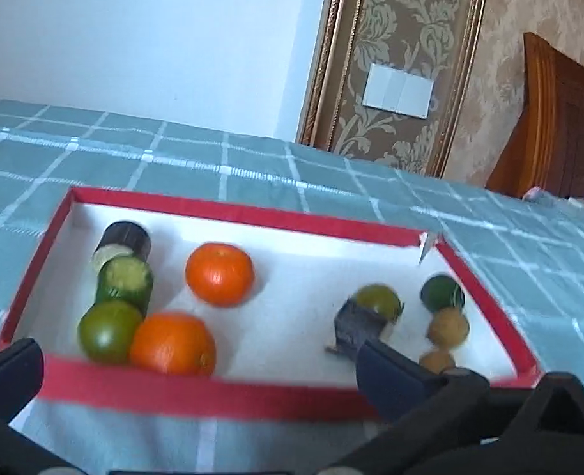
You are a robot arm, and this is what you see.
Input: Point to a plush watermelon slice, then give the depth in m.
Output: I'd need a view that shows the plush watermelon slice, and this one doesn't.
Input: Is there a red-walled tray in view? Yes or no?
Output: Yes
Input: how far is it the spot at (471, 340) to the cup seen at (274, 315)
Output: I'd need a view that shows the cup, and this one doesn't.
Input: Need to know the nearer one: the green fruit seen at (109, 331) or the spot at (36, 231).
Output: The green fruit seen at (109, 331) sits closer.
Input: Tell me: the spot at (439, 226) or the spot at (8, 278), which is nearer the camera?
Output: That's the spot at (8, 278).
